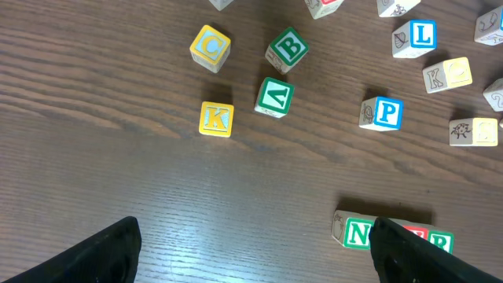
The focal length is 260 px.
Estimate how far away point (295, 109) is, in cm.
28.1
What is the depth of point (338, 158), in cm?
28.5
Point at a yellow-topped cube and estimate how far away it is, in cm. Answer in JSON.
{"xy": [217, 112], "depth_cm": 24.1}
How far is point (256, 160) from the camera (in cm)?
27.5
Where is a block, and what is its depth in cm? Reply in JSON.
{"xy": [210, 47], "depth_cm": 24.2}
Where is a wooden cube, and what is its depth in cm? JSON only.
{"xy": [414, 38], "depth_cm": 26.6}
